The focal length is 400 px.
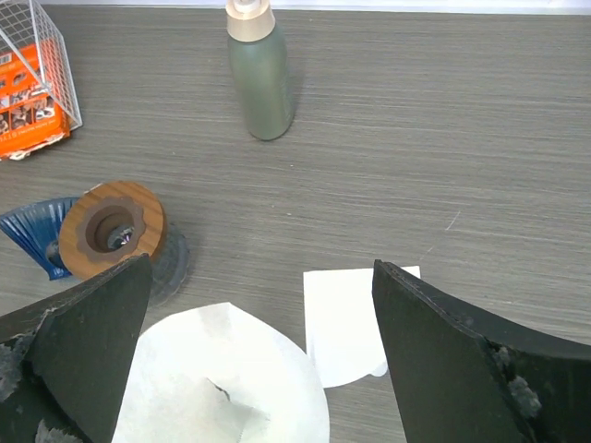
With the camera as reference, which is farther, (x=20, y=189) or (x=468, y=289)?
(x=20, y=189)

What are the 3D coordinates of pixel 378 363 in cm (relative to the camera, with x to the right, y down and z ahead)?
(7.9, 13.7, 39.2)

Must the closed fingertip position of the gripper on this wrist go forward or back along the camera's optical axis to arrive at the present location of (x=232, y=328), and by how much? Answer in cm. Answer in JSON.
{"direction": "forward", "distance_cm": 5.1}

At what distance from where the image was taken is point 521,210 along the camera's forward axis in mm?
444

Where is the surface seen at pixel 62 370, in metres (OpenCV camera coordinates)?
(-0.052, 0.033, 0.084)

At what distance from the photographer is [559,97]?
0.497 meters

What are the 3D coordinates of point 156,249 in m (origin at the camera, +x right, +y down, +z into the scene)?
(-0.121, 0.024, 0.339)

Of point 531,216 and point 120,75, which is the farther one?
point 120,75

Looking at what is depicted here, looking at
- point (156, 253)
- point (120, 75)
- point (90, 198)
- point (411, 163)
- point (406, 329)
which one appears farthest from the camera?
point (120, 75)

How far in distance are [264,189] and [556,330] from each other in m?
0.328

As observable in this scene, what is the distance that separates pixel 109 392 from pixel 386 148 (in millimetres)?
432

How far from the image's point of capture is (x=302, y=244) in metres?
0.446

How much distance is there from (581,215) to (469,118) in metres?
0.159

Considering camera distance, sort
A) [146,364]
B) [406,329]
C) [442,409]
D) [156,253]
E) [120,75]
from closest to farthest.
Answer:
[442,409], [406,329], [146,364], [156,253], [120,75]

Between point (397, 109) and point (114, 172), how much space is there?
0.371 metres

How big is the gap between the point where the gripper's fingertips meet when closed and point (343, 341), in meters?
0.279

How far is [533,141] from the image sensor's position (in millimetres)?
476

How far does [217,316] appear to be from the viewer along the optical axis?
0.659 ft

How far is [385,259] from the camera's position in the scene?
0.432 m

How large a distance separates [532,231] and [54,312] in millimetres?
461

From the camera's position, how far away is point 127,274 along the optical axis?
125mm

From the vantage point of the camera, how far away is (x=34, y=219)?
403 mm

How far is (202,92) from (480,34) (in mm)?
381

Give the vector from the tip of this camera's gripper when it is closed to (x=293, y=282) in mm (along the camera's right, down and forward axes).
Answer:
(11, 48, 280)

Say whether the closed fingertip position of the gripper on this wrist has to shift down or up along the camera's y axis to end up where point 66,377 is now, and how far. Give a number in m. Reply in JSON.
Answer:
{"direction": "down", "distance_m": 0.018}

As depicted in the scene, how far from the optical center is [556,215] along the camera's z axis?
43.9cm

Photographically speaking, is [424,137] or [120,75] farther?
[120,75]
